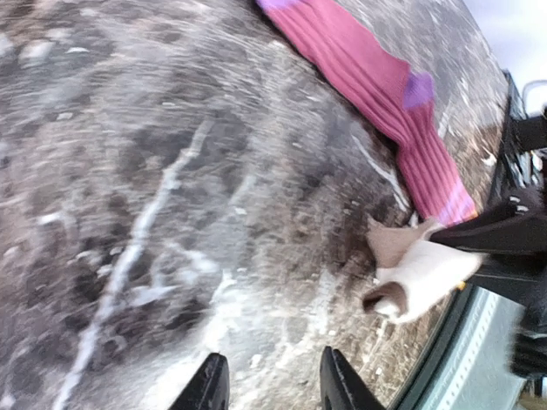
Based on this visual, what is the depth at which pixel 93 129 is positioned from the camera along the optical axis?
11.4 centimetres

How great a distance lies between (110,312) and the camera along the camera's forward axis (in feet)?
0.37

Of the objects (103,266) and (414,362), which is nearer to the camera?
(103,266)

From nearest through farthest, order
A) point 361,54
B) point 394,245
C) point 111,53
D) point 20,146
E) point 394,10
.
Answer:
point 20,146, point 111,53, point 394,245, point 361,54, point 394,10

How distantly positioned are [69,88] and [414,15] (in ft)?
1.10

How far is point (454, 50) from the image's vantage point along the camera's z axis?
1.000 feet

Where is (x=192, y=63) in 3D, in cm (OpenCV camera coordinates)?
(-4.2, -7.3, 13.9)

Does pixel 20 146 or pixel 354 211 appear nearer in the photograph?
pixel 20 146

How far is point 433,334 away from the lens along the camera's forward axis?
0.737ft

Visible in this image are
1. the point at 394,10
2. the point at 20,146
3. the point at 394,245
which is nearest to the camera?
the point at 20,146

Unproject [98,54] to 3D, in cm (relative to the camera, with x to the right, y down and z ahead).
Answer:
(-8.5, -7.3, 11.6)

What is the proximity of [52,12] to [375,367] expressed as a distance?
0.30m

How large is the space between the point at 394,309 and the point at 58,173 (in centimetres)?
16.9

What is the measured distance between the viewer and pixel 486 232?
5.24 inches

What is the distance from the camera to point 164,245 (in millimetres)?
127

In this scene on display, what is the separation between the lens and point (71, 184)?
0.11 meters

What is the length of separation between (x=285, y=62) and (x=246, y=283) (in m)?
0.13

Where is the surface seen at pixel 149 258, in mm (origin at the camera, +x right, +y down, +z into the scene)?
(-55, 23, 123)

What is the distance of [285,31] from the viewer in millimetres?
161

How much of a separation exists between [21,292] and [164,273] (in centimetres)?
6.8

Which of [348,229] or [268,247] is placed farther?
[348,229]

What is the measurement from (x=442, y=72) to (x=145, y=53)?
297mm

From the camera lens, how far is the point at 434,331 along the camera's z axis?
0.23 m
